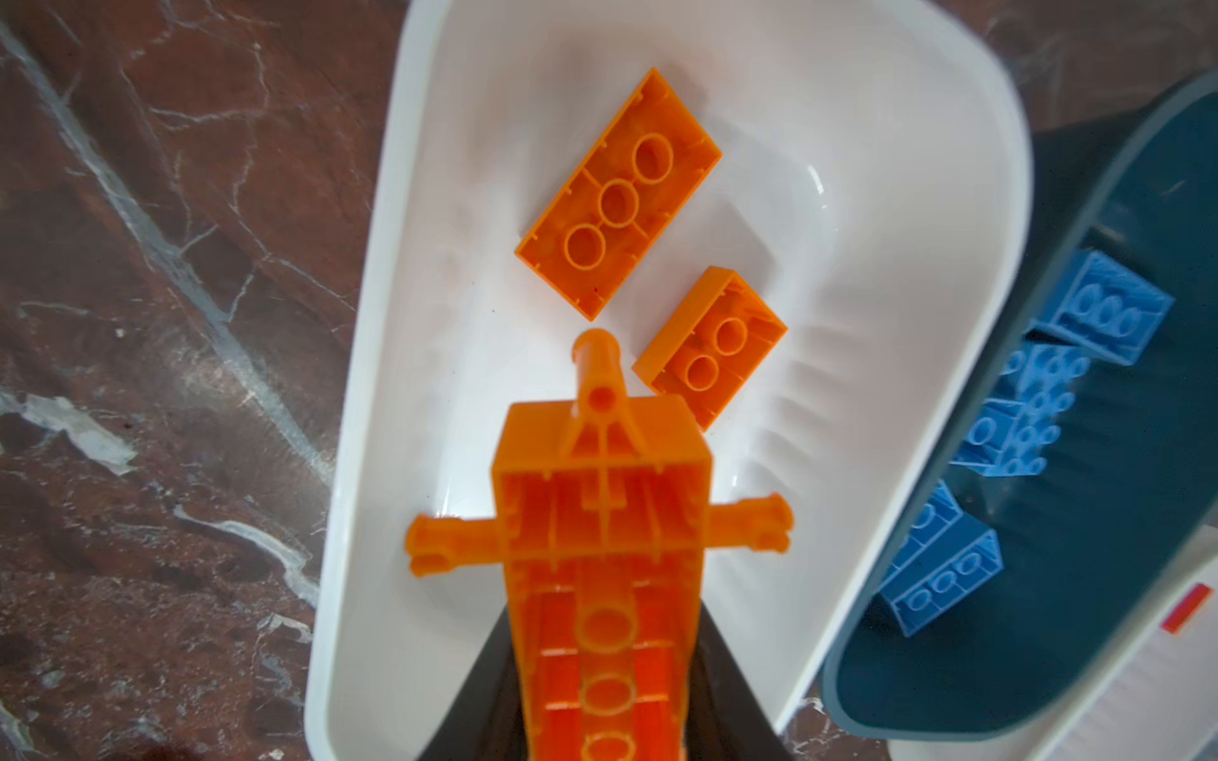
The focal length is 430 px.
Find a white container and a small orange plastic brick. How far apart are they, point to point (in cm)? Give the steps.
White container: pixel (864, 196), depth ≈ 15.1 cm
Small orange plastic brick: pixel (644, 167), depth ≈ 13.1 cm
Gap across the image ≈ 7.9 cm
Depth gap = 15.1 - 13.1 = 2.0 cm
Distance = sqrt(gap across the image^2 + depth gap^2) = sqrt(7.9^2 + 2.0^2) = 8.1 cm
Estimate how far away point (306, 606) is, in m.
0.177
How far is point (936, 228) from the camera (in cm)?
13.3
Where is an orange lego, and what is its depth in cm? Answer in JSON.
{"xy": [606, 521], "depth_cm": 6.2}
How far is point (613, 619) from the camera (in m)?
0.068
